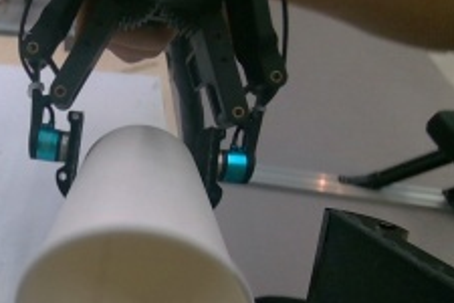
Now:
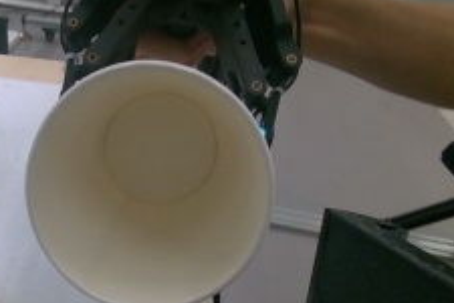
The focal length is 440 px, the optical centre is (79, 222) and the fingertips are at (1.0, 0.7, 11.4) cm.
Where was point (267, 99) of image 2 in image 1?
[250, 122]
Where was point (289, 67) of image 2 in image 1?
[273, 84]
